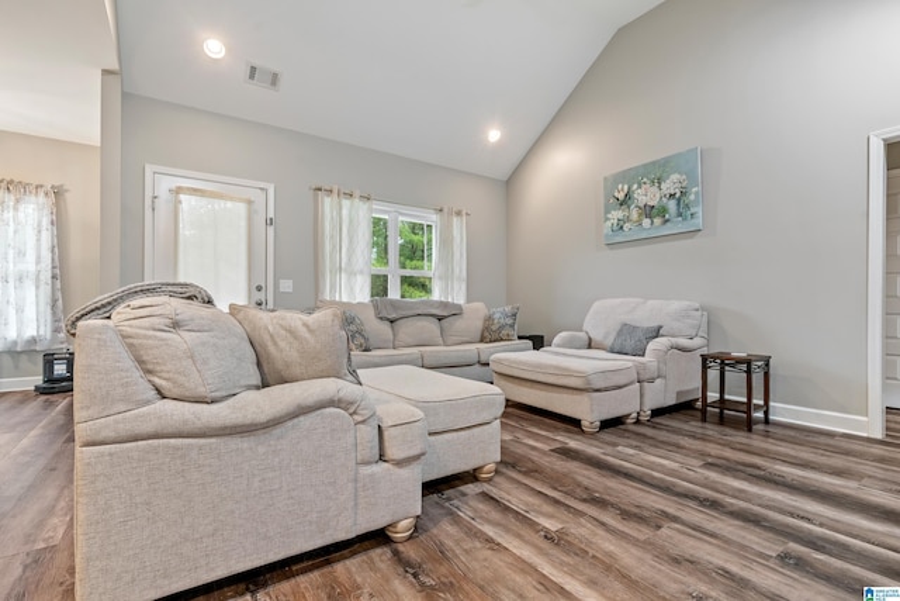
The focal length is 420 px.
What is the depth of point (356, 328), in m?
3.838
